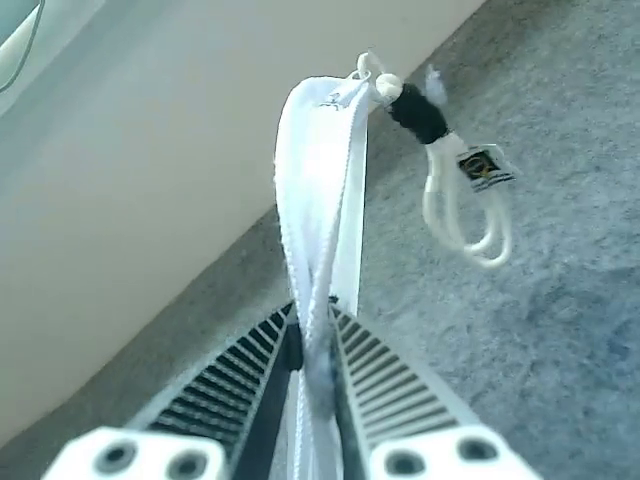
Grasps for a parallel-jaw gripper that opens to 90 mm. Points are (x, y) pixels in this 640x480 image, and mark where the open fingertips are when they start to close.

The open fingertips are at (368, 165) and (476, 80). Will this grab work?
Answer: Yes

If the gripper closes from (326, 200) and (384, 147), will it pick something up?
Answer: No

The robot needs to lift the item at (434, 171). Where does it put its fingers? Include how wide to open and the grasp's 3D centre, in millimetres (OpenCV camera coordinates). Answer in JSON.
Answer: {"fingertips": [[385, 150], [444, 94]], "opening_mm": 38, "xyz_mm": [45, -56, 217]}

